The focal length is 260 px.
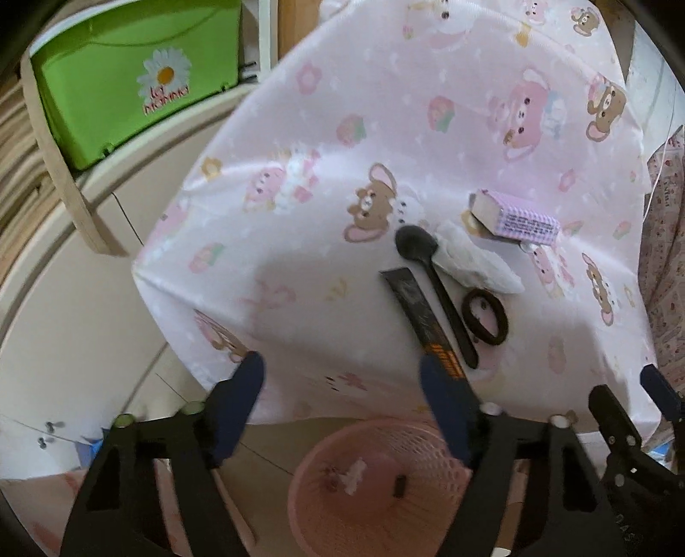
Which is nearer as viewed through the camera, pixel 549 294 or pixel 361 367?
pixel 361 367

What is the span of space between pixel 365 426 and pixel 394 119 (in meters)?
0.34

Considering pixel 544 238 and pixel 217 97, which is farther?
pixel 217 97

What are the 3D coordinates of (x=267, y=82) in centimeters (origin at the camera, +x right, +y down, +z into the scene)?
(-6.1, -16.8, 16.3)

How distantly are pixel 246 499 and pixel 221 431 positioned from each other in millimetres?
513

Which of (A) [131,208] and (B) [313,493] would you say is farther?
(B) [313,493]

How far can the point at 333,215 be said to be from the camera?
203 millimetres

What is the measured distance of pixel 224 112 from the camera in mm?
385

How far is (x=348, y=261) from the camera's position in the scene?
177 millimetres

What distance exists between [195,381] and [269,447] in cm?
22.4

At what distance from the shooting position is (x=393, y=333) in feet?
0.48

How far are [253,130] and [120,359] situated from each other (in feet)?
1.63

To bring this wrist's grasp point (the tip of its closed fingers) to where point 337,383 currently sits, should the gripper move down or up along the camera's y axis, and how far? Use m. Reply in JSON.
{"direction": "down", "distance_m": 0.032}

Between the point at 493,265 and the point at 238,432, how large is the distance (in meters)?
0.18

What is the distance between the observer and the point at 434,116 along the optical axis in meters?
0.18

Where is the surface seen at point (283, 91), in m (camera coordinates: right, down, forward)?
(-0.047, -0.160, 0.169)

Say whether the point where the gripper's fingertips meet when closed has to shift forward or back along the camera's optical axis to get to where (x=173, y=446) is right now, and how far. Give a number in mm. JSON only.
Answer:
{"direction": "back", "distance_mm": 76}

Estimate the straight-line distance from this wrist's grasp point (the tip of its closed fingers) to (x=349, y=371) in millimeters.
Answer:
16

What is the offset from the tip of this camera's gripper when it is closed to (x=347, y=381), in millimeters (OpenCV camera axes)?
(4, 25, 27)

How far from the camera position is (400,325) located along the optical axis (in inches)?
5.92

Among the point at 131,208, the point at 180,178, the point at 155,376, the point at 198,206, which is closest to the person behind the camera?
the point at 198,206

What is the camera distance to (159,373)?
49.5 centimetres

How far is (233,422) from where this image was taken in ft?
0.25

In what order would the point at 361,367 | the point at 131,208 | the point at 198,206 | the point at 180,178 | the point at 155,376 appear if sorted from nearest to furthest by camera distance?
the point at 361,367, the point at 198,206, the point at 131,208, the point at 180,178, the point at 155,376

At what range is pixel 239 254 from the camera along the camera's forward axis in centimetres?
17.5

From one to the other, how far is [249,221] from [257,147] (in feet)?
0.27

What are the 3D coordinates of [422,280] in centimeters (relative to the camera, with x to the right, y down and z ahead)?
(5.4, -0.3, 17.0)
